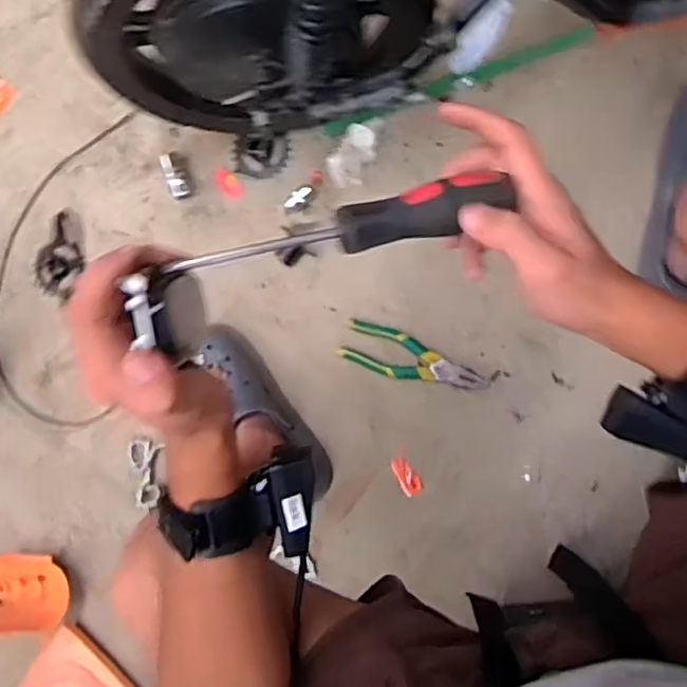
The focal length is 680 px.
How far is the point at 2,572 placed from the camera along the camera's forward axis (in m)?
1.029

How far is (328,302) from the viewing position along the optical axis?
93.6 centimetres

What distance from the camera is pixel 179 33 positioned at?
0.707 meters

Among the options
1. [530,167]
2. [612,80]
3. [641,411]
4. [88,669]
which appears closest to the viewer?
[530,167]

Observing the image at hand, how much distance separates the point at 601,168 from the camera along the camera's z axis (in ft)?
2.868

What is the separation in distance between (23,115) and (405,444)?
0.785 metres

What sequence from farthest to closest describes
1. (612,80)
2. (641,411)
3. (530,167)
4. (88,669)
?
1. (88,669)
2. (612,80)
3. (641,411)
4. (530,167)

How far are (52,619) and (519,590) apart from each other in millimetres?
685

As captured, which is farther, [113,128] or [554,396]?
[113,128]

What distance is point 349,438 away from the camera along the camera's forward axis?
92.4 cm

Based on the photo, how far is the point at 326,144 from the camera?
93.2cm

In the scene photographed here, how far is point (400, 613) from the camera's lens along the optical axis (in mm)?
570

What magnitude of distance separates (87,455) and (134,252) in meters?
0.742

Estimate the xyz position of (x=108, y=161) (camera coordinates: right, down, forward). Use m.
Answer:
(-0.357, -0.277, 1.025)

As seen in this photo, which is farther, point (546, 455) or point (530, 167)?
point (546, 455)

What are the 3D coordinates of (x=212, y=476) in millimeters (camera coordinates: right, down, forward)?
(-79, 80, 408)

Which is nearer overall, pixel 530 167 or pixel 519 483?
pixel 530 167

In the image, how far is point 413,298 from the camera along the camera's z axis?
92.5 centimetres

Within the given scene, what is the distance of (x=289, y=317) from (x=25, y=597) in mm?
583

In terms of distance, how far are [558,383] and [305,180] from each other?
443 millimetres

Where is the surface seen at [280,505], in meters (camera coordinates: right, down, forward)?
(-0.041, 0.105, 0.438)

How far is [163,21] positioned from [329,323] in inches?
16.57

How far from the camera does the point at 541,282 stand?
357 mm
